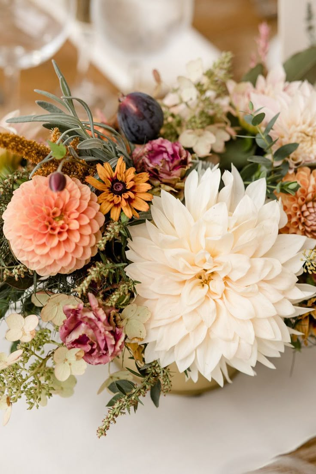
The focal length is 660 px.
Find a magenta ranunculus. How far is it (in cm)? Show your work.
Position in the image: (92, 332)
Edges: (67, 305), (116, 355)
Apparent span = √((116 − 67)² + (355 − 305)²) = 70 px
True span ≈ 5.8 cm
Depth = focal length × true span ÷ apparent span = 660 × 5.8 ÷ 70 = 54.7 cm
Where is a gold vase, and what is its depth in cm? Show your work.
Position in the image: (183, 380)
Edges: (117, 361), (219, 387)
Apparent span = √((219 − 117)² + (387 − 361)²) = 105 px
True span ≈ 10.7 cm
Depth = focal length × true span ÷ apparent span = 660 × 10.7 ÷ 105 = 67.3 cm
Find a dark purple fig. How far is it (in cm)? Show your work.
Position in the image: (140, 117)
Edges: (131, 92), (148, 141)
Apparent span = √((148 − 131)² + (141 − 92)²) = 52 px
True span ≈ 4.9 cm
Depth = focal length × true span ÷ apparent span = 660 × 4.9 ÷ 52 = 62.2 cm
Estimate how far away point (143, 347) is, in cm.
60.0
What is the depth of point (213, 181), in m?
0.567
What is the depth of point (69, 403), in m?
0.694
